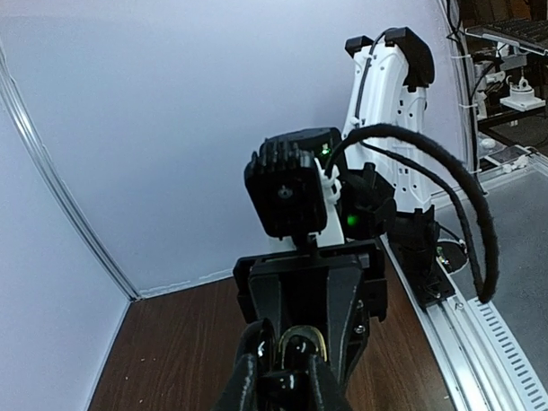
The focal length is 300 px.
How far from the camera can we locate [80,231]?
0.725 meters

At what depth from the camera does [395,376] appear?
1.218 feet

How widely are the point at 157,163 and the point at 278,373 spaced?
2.154 ft

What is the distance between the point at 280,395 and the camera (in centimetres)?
8.0

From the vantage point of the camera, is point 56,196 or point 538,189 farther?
point 56,196

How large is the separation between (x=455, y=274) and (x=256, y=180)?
49.7 cm

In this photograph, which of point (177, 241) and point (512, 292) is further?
point (177, 241)

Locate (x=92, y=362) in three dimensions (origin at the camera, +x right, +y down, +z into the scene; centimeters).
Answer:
(-45.3, 38.6, 59.0)

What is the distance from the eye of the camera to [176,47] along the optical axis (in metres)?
0.546

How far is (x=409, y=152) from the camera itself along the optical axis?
0.412 metres

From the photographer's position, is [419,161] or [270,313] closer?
[270,313]

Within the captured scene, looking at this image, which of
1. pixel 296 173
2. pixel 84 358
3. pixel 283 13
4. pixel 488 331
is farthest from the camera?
pixel 84 358

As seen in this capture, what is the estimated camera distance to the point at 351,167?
12.52 inches

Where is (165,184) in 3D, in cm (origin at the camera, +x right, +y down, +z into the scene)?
(-25.7, -5.1, 68.6)

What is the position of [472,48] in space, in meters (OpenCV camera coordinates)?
(0.437, -0.352, 0.511)

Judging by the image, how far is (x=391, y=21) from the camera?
1.677 ft

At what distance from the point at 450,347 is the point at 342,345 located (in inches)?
14.21

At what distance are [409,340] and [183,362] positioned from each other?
0.430m

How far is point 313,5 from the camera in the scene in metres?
0.506

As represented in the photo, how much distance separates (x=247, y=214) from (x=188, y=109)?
27.8 centimetres

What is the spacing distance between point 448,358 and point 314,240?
1.126 feet

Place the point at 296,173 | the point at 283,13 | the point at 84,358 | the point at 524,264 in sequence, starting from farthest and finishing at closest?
the point at 84,358, the point at 283,13, the point at 524,264, the point at 296,173

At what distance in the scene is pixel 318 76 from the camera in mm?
573
